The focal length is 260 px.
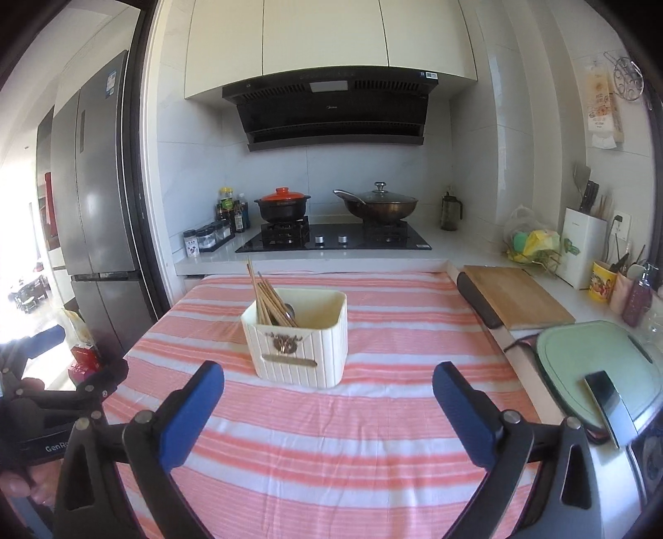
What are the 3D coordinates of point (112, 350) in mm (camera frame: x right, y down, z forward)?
(-1365, 404, 1153)

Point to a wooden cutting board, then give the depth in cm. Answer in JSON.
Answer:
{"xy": [518, 301], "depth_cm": 47.5}

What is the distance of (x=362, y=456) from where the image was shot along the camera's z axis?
28.9 cm

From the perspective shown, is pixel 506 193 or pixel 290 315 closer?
pixel 290 315

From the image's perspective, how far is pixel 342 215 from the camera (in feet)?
4.388

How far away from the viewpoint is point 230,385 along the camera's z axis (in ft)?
1.369

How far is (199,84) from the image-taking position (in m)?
0.743

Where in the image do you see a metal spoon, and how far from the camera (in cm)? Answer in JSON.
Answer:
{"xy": [289, 312], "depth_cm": 48.0}

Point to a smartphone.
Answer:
[609,404]

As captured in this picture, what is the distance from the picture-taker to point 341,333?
1.323 feet

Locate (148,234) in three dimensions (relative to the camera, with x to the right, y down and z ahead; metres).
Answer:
(-0.673, -0.197, 0.774)

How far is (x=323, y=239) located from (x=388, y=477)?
828 millimetres

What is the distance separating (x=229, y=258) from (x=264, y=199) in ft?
1.036

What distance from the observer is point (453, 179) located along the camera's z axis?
3.747 ft

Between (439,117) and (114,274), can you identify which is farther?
(439,117)

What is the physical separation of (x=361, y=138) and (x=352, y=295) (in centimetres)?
84.0

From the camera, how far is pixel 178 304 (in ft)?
2.302

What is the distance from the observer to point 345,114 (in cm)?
97.5

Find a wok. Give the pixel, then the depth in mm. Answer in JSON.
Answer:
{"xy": [379, 205], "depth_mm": 912}

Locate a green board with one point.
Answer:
[596,365]

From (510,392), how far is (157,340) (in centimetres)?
78.1

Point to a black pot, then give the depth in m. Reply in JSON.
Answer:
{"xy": [284, 205], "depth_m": 1.011}

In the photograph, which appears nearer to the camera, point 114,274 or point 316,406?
point 316,406
